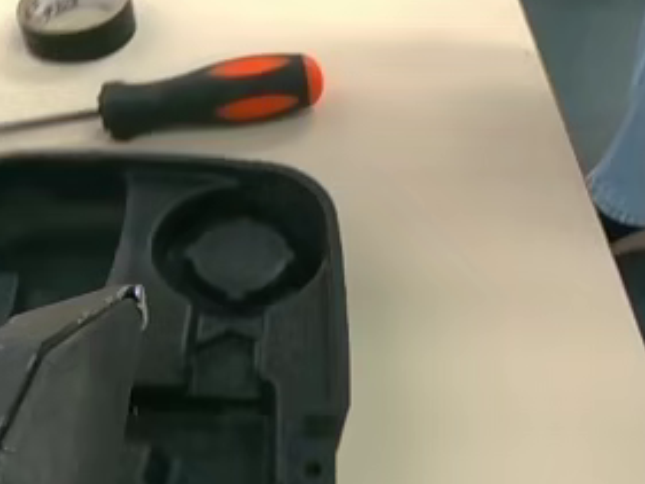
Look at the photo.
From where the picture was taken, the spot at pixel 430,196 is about 35 cm away.
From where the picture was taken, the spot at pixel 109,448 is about 9 cm away.
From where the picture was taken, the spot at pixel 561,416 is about 28 cm away.
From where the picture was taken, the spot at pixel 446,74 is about 41 cm away.
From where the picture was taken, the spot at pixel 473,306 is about 31 cm away.
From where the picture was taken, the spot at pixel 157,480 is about 25 cm away.
